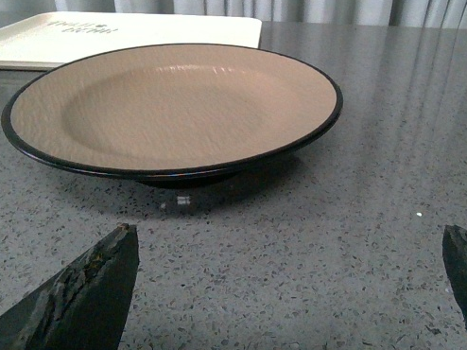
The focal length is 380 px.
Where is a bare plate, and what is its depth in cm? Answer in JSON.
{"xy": [176, 104], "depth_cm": 30.8}
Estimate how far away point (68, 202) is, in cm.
23.0
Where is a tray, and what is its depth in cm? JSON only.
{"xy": [100, 33], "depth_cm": 59.2}
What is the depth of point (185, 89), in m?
0.33
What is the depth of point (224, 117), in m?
0.29
